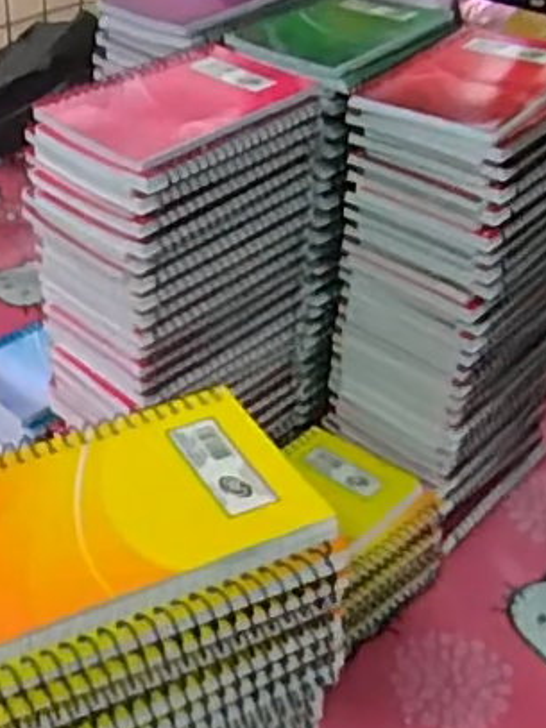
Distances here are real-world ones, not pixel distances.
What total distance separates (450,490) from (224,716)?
303mm

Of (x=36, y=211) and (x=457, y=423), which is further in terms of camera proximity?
(x=457, y=423)

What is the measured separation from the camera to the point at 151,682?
350mm

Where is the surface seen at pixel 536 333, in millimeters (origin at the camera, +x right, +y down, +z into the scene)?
(159, -20, 648)

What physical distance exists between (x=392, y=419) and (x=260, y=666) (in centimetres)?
29.3

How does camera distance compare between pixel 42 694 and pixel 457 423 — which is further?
pixel 457 423

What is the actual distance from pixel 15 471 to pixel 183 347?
0.192m

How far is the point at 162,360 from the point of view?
54.9cm

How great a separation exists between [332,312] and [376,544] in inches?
5.93

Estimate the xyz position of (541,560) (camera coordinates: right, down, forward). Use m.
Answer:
(0.161, 0.117, 0.662)

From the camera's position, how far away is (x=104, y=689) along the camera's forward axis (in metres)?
0.340

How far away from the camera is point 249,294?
0.579m

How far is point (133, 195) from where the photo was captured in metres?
0.470

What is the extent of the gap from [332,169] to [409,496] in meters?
0.193

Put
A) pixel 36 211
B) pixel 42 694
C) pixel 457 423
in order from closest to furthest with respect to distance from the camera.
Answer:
1. pixel 42 694
2. pixel 36 211
3. pixel 457 423

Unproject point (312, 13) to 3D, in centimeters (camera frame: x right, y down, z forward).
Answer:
(2.5, -22.1, 63.9)

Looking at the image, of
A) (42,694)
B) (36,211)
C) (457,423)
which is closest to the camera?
(42,694)

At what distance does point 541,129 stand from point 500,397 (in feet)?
0.622

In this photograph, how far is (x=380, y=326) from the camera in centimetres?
61.4

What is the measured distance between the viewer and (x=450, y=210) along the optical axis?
1.761 ft

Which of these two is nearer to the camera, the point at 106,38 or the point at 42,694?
the point at 42,694

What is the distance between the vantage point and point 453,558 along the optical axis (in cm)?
65.9

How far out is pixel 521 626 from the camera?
0.622 metres
